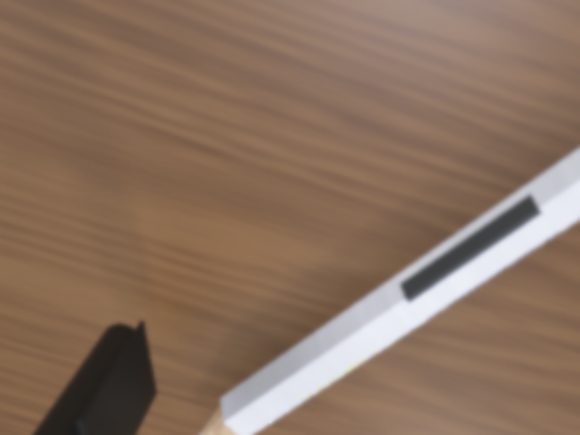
Quick sanity check: the pencil near (508, 232) more than 24 centimetres out from the camera? no
Which of pixel (316, 433) and pixel (19, 39) is at the front, depth-wise? pixel (19, 39)
Depth estimate for pixel (313, 304), please. Answer in centimetres. No need to be exact. Say it as you would aloud. twelve centimetres
